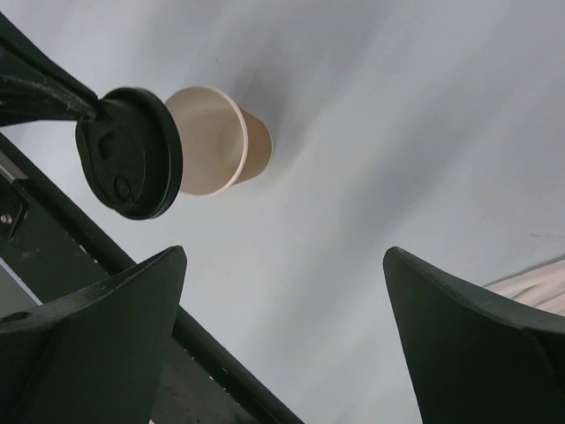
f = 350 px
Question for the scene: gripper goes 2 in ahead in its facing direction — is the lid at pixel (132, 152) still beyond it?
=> yes
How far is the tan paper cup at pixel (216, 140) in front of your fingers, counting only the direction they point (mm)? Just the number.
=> 207
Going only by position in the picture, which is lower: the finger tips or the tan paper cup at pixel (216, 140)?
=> the finger tips
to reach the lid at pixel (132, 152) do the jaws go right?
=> no
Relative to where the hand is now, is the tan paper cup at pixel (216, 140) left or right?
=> left
